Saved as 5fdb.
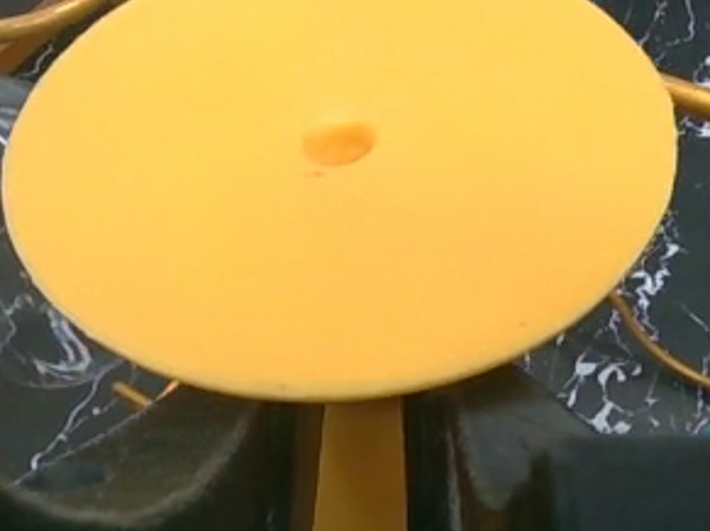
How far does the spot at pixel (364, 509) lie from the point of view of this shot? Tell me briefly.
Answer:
About 11.3 cm from the camera.
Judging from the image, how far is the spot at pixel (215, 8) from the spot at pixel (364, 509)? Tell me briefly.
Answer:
That's roughly 6.5 cm.
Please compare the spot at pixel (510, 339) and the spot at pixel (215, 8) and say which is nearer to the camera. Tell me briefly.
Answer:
The spot at pixel (510, 339), I think.
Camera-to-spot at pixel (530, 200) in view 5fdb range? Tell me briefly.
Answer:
I'd say 10.2 cm.
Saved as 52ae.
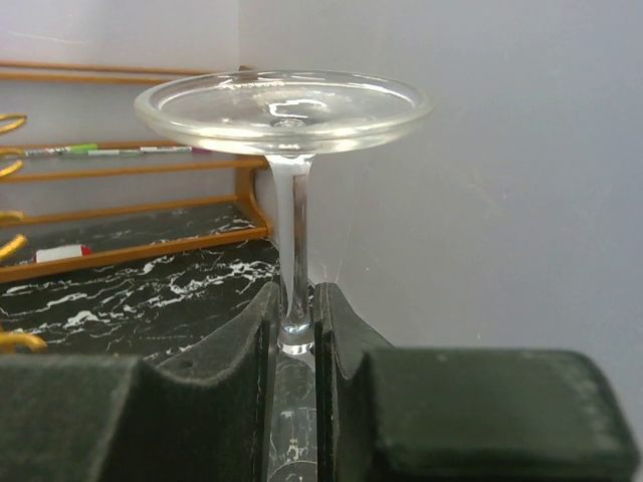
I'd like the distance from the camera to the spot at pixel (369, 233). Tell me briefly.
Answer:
It's about 58.2 cm away.
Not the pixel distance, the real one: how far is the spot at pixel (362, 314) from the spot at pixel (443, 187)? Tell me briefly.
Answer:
Somewhere around 25.7 cm.
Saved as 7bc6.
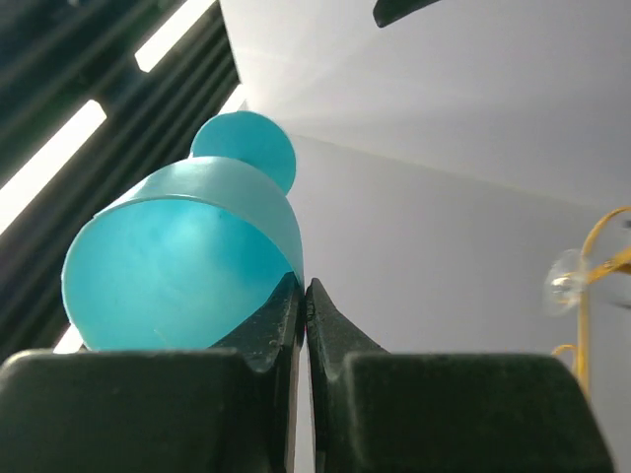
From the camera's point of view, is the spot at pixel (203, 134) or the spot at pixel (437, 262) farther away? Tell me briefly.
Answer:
That's the spot at pixel (437, 262).
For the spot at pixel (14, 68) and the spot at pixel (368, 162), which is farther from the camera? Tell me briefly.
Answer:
The spot at pixel (14, 68) is farther.
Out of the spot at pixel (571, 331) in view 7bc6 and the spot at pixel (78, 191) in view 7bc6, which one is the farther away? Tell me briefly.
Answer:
The spot at pixel (78, 191) in view 7bc6 is further away.
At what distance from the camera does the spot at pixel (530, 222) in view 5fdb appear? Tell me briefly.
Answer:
It's 10.1 cm away.
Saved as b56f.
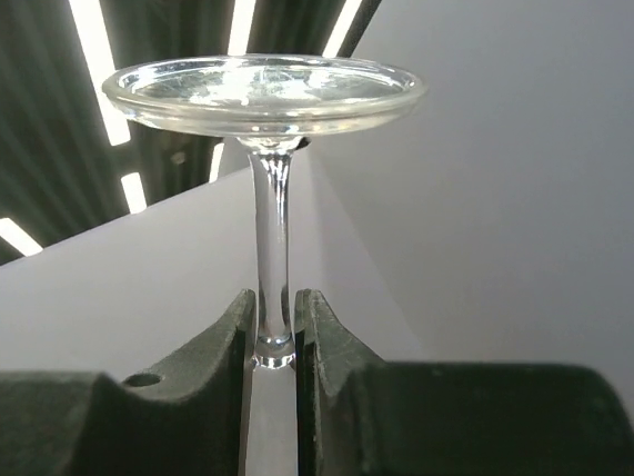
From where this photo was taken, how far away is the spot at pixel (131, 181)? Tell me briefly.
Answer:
330.0 cm, roughly.
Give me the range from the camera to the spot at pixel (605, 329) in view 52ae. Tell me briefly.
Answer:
Somewhere near 34.7 cm.
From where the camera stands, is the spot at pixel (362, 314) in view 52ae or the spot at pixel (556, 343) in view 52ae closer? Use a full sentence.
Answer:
The spot at pixel (556, 343) in view 52ae is closer to the camera.
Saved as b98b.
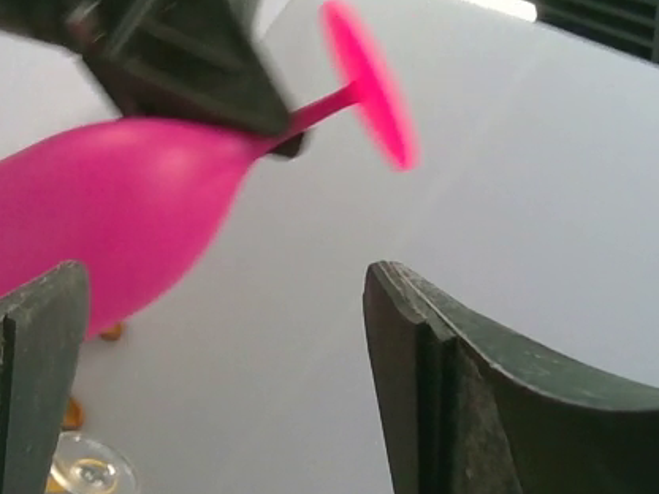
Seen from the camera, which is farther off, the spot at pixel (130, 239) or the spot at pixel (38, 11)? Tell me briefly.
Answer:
The spot at pixel (38, 11), it's more distant.
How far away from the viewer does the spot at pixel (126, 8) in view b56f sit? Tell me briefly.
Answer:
193.3 cm from the camera.
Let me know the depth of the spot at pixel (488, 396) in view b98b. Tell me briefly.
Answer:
About 8.2 cm.
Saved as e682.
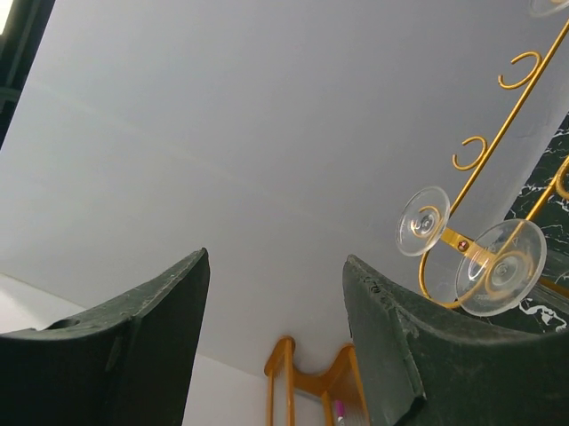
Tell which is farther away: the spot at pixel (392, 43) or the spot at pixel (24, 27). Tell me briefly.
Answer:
The more distant is the spot at pixel (24, 27).
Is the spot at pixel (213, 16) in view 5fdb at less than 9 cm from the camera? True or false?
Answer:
false
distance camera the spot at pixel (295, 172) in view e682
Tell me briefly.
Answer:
I'd estimate 71.2 cm.
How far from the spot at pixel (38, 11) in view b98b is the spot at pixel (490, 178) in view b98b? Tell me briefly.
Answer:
About 61.9 cm apart.
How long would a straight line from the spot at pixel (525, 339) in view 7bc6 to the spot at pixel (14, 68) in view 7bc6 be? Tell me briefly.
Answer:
Estimated: 208.2 cm.
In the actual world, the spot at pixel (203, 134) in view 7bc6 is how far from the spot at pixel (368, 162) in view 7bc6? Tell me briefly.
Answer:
My estimate is 81.2 cm.
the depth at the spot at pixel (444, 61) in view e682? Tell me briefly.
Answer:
Around 67.9 cm.
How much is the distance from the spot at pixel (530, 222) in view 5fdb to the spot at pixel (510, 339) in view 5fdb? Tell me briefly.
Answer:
They're about 1.5 cm apart.
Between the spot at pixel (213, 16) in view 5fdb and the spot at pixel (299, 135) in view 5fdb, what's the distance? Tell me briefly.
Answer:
About 2.4 cm apart.
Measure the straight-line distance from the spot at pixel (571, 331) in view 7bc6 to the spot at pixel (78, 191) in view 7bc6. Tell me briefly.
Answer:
Just about 219.2 cm.
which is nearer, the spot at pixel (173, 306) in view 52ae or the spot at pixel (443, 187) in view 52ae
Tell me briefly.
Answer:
Should be the spot at pixel (443, 187) in view 52ae.
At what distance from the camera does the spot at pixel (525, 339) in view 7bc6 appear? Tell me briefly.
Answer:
That's 75.8 cm.
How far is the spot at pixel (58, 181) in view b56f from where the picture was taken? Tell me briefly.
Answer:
Estimated at 282.7 cm.
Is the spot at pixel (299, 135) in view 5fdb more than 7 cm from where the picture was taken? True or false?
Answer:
true
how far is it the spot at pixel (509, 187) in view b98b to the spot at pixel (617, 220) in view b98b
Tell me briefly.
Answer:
They're about 12.3 cm apart.
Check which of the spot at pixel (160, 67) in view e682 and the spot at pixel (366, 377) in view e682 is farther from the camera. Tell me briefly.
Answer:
Farther: the spot at pixel (160, 67) in view e682
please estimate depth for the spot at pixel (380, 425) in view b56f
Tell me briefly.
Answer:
3.2 cm or so.
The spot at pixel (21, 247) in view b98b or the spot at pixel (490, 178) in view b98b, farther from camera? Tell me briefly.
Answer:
The spot at pixel (490, 178) in view b98b is deeper.
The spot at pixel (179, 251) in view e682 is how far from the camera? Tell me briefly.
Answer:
It's 72.9 cm away.
